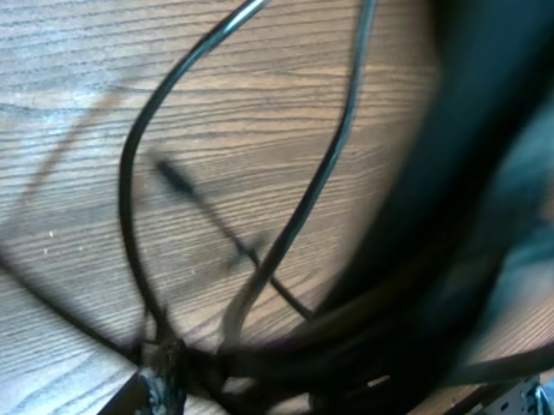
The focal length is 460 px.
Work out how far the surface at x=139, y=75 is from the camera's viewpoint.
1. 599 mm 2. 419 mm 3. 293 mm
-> 3.
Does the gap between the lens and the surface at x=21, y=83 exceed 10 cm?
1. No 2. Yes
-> 2.
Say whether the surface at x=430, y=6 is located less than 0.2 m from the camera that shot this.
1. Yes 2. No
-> 2.
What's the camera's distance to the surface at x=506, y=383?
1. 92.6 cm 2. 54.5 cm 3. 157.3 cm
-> 2.
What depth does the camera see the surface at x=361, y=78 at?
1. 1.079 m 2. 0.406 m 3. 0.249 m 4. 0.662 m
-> 2.
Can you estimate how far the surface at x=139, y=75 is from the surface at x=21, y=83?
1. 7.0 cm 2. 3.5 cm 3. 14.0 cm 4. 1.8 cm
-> 1.
